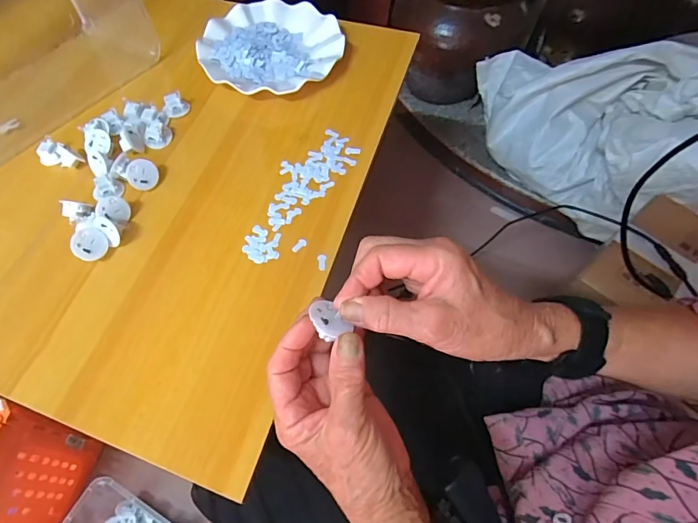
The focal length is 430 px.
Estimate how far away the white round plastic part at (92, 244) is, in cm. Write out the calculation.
Opposite edges: (69, 244), (109, 244)
Physical size ≈ 3.9 cm
Size in the image = 109 − 69 = 40 px
Distance from the camera = focal length × physical size ÷ size in the image = 430 × 3.9 ÷ 40 = 41.9 cm
